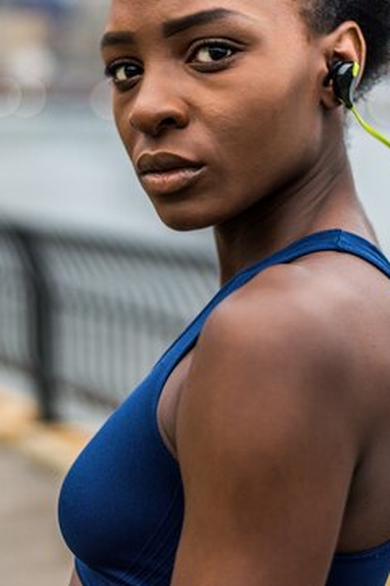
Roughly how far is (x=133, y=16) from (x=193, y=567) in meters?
0.42

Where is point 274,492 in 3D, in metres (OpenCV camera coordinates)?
(0.05, 0.13, 0.83)

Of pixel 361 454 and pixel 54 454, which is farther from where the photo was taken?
pixel 54 454

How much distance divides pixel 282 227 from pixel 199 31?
7.2 inches

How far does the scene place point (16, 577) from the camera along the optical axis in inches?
148

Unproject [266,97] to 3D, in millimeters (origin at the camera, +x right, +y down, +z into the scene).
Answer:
(54, -147, 938)

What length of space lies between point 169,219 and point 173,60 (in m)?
0.13

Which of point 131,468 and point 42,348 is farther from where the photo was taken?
point 42,348

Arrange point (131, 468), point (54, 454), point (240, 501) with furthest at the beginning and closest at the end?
point (54, 454)
point (131, 468)
point (240, 501)

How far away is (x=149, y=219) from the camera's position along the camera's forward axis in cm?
2446

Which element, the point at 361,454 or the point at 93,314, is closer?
the point at 361,454

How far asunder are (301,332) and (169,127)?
0.22 meters

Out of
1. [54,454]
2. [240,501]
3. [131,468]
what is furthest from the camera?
[54,454]

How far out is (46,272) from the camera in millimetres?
5486

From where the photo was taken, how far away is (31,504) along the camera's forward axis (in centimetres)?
437

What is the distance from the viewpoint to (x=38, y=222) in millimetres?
6580

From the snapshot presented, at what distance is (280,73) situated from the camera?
3.09 ft

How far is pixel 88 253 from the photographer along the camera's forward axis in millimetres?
5406

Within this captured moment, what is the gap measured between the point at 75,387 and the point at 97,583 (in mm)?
4504

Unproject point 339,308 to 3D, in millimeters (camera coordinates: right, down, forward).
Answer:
(100, 11, 873)

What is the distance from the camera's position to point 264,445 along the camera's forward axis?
2.70 feet

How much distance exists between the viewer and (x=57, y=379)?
17.6 feet
